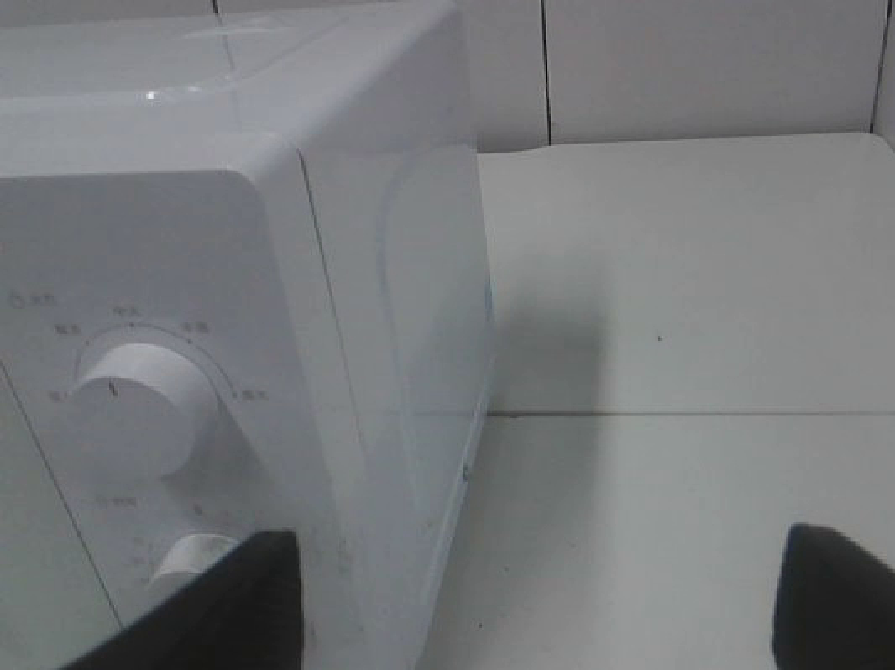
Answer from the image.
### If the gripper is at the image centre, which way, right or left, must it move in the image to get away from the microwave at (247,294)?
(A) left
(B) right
B

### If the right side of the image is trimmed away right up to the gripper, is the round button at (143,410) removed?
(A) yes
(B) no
B

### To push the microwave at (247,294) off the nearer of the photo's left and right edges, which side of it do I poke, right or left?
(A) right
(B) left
A

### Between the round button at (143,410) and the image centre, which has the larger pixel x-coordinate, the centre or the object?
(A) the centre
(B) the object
A

